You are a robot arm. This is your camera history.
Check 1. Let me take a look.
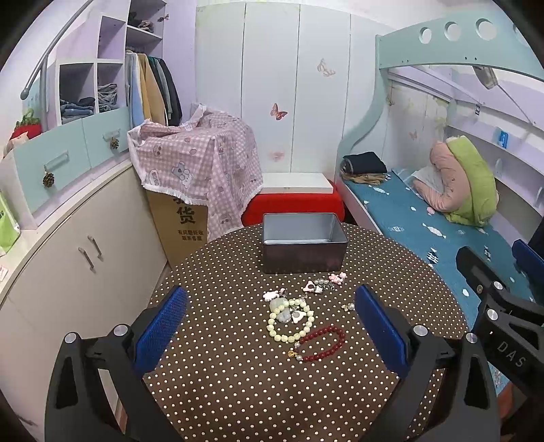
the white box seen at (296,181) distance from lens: 1542 mm.
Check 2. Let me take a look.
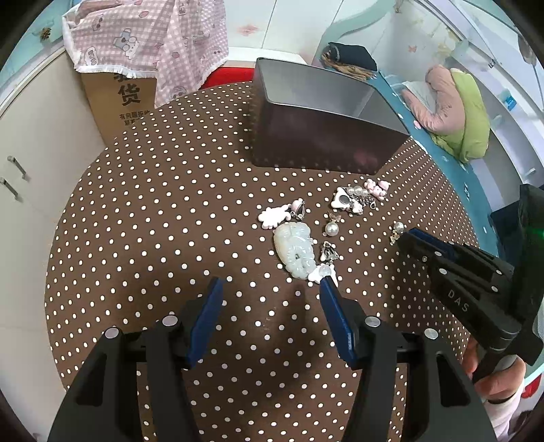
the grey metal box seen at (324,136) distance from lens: 158 mm.
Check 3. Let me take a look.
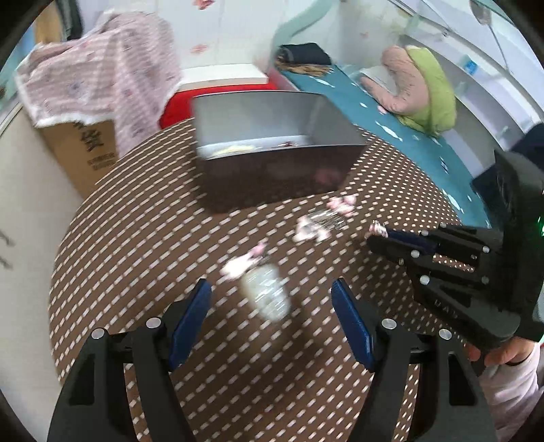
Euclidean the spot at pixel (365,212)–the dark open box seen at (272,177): 119 mm.
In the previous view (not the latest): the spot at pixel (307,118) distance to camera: 139 mm.
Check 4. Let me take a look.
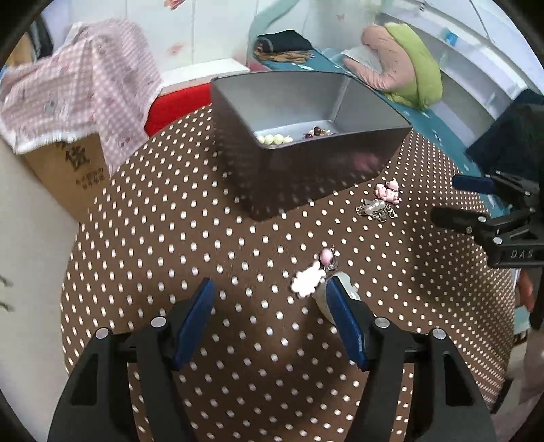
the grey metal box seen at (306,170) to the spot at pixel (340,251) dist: 67 mm.
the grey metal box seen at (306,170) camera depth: 121 mm.
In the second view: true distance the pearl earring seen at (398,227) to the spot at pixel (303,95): 182 mm.
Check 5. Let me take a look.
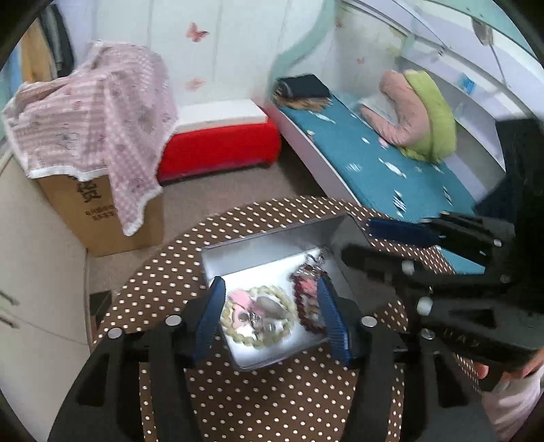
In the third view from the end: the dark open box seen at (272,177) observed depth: 164 mm.
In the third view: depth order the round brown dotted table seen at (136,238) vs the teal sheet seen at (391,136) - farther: The teal sheet.
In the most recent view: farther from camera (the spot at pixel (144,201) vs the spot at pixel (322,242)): The spot at pixel (144,201).
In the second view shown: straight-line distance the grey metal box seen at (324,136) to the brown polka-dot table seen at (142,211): 159 mm.
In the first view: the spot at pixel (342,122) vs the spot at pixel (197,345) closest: The spot at pixel (197,345).
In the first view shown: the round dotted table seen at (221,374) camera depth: 218 mm.
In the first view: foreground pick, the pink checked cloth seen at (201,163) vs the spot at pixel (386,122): The pink checked cloth seen at (201,163).
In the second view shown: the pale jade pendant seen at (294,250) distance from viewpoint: 152 mm.
